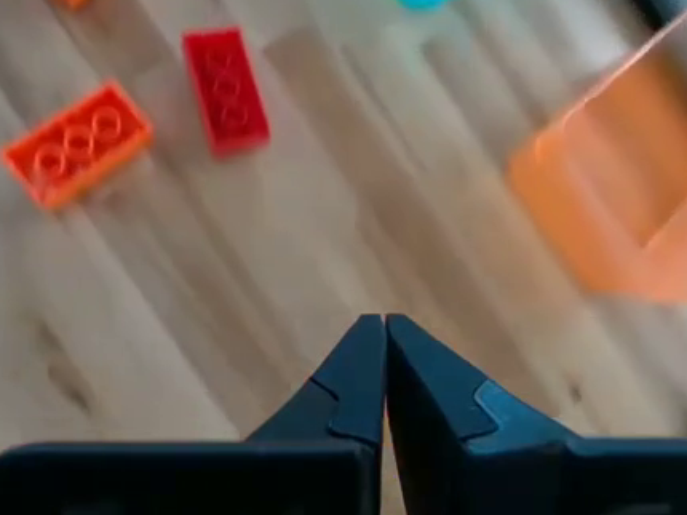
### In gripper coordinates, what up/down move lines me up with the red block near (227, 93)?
Up: 1.4 in.

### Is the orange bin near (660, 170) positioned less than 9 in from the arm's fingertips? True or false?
False.

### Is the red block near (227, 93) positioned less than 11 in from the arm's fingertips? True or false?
True.

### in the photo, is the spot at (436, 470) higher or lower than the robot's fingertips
Lower.

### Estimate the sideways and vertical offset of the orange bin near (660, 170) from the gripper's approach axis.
Right: 8.8 in and down: 1.0 in.

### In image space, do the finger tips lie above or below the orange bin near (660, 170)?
Below.

